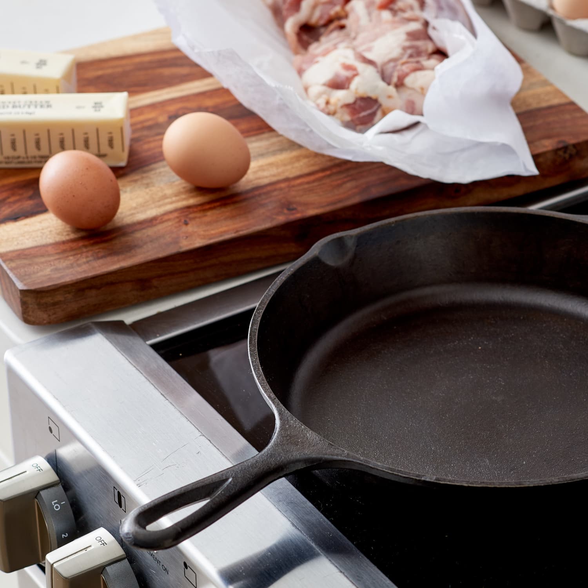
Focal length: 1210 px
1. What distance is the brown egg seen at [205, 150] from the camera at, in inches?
29.3 inches
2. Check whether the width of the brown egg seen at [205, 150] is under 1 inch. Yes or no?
No
